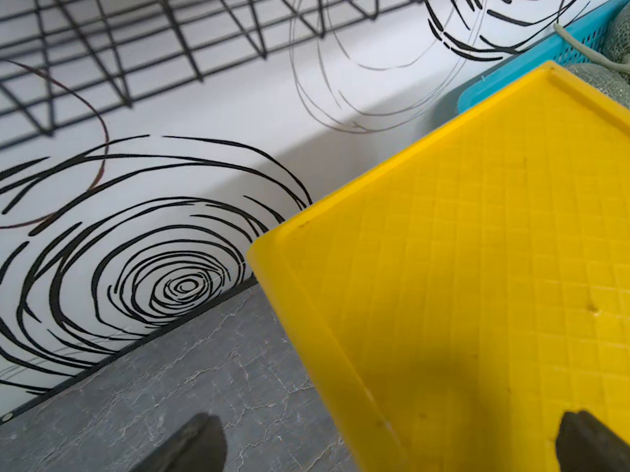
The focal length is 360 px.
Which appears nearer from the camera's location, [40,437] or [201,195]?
[201,195]

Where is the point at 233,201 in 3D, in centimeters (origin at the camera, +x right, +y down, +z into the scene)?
(-7.2, -3.1, 36.4)

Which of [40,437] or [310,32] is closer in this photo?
[310,32]

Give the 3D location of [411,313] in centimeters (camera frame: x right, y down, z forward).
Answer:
(3.6, 2.7, 12.8)

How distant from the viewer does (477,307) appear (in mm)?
123

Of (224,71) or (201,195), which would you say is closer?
(224,71)

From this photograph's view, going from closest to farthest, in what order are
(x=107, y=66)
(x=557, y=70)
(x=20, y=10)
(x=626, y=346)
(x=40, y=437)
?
(x=626, y=346) < (x=557, y=70) < (x=20, y=10) < (x=107, y=66) < (x=40, y=437)

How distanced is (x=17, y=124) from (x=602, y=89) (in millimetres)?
446

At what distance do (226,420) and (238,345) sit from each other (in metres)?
0.061

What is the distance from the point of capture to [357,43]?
30.1 cm

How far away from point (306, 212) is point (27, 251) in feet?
0.872

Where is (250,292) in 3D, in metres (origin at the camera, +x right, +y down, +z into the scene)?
(-0.063, 0.055, 0.405)

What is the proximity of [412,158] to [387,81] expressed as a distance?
207 mm

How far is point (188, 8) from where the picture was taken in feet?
0.800

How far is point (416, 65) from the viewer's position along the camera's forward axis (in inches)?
13.30

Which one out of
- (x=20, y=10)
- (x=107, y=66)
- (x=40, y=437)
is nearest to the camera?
(x=20, y=10)

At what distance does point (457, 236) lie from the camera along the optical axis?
0.138m

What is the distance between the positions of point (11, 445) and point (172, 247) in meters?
0.208

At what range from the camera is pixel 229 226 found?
383 mm

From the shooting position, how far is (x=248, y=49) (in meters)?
0.274

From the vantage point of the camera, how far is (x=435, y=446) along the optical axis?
0.349ft

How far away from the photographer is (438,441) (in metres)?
0.107

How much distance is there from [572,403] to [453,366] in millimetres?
38
